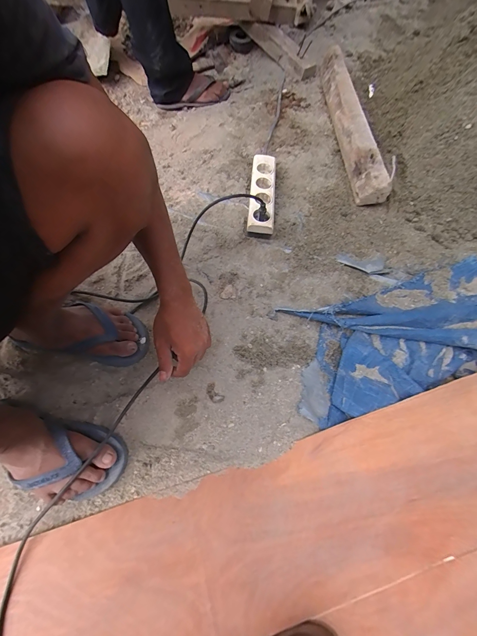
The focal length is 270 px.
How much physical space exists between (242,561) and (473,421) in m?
0.427

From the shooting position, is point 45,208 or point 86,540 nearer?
point 45,208

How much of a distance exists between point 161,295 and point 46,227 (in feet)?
0.563

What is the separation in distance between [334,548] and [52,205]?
543mm

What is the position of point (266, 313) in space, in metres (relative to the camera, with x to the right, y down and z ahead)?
(0.057, -0.009, 0.571)

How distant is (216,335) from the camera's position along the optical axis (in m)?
0.545

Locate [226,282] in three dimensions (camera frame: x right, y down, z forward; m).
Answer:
(-0.027, -0.080, 0.608)

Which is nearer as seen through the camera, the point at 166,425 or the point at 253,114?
the point at 166,425

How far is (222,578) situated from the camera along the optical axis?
0.382 metres

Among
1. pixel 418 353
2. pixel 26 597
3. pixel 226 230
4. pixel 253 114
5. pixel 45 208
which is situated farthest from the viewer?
pixel 253 114

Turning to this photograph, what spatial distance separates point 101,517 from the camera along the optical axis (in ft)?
1.370

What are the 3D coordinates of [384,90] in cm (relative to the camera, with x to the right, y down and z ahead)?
(39.8, -62.2, 74.7)

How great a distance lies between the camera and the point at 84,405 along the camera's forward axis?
48.2 centimetres

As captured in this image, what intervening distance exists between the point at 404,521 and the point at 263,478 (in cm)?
21.0

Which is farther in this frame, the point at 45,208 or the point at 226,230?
the point at 226,230

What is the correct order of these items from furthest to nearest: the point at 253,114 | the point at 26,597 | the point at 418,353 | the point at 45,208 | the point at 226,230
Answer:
the point at 253,114
the point at 226,230
the point at 418,353
the point at 26,597
the point at 45,208

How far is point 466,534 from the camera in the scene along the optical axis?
15.27 inches

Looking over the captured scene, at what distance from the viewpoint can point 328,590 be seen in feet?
1.221

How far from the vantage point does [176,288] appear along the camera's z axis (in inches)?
15.44

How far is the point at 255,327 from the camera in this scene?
0.559m

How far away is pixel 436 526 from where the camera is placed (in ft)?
1.289

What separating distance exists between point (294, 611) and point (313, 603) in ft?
0.088

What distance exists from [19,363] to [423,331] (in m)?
0.767
